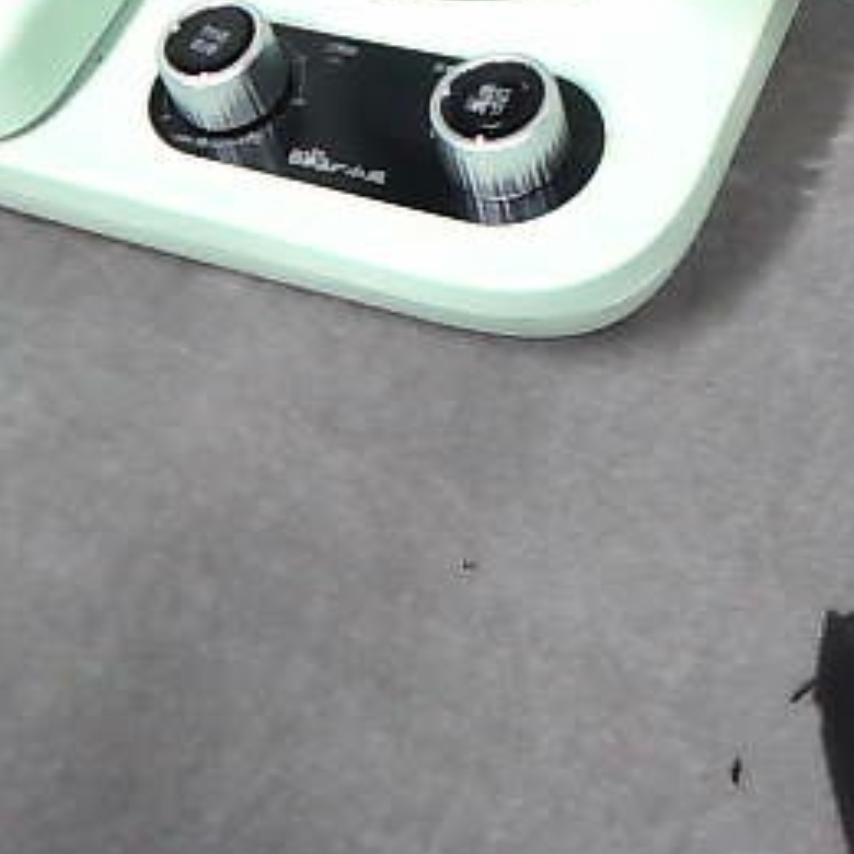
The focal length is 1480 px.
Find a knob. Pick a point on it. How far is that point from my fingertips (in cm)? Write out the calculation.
Where the fingertips would meet: pixel (324, 673), depth ≈ 12.3 cm
Knob: pixel (224, 67), depth ≈ 40.7 cm
Forward = object depth - fingertip depth = 40.7 - 12.3 = 28.4 cm
Right of the fingertips ≈ -2.5 cm
Down from the fingertips ≈ -9.9 cm
Distance = sqrt(forward^2 + right^2 + down^2) = sqrt(28.4^2 + (-2.5)^2 + (-9.9)^2) = 30.2 cm
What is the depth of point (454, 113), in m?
0.377
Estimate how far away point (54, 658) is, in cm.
40.3
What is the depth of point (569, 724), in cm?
35.8
